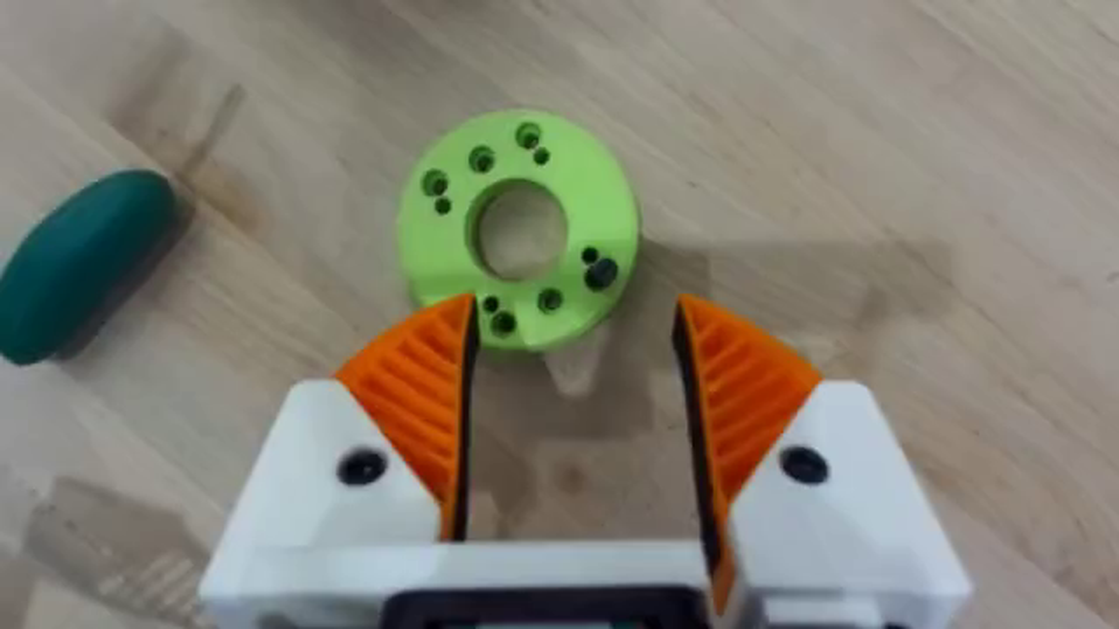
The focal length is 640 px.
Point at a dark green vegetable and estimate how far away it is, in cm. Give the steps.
Pixel: (79, 262)
Edges: (37, 223), (121, 302)
Size in pixels = sqrt((121 - 37)**2 + (302 - 223)**2) = 115 px
Real size ~ 4.4 cm
Depth = focal length * real size / size in pixels = 640 * 4.4 / 115 = 24.5 cm
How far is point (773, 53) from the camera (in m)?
0.246
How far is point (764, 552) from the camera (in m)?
0.117
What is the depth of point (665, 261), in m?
0.249
